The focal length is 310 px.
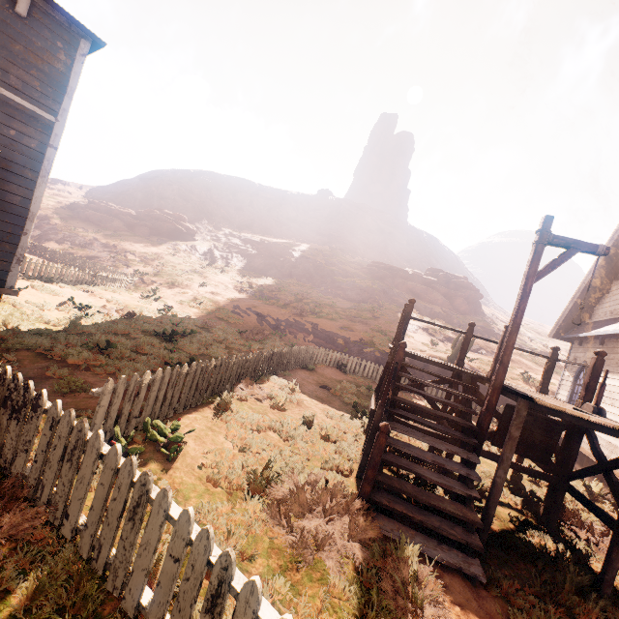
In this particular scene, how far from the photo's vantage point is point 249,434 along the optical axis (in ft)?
19.2

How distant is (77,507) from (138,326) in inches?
384

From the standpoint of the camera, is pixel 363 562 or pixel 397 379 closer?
pixel 363 562

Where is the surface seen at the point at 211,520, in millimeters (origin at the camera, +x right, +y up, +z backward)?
(-1117, -2405, -3521)

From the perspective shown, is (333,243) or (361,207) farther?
(361,207)

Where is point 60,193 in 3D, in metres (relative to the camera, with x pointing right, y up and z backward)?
(-38.10, 17.68, -47.34)

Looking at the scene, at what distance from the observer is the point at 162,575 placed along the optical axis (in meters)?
2.30

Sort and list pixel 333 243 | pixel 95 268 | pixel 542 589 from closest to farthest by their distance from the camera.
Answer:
1. pixel 542 589
2. pixel 95 268
3. pixel 333 243

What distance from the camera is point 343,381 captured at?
13961mm

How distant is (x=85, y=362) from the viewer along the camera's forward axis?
6707 millimetres

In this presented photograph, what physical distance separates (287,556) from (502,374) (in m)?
4.51

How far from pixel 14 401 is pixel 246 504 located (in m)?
2.92

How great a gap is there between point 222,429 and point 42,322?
7.69 m

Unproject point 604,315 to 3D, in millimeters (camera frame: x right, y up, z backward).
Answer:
(11501, -245, -12047)

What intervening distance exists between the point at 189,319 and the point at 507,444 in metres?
15.8

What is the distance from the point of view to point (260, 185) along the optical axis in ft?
235

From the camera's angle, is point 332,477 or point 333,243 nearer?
point 332,477

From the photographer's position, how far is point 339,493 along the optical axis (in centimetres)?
408

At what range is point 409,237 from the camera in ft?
242

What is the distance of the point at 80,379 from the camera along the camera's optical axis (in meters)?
5.91

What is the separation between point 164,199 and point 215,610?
6366 cm

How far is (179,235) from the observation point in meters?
44.0

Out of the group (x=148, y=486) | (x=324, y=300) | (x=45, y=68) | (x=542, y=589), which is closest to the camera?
(x=148, y=486)
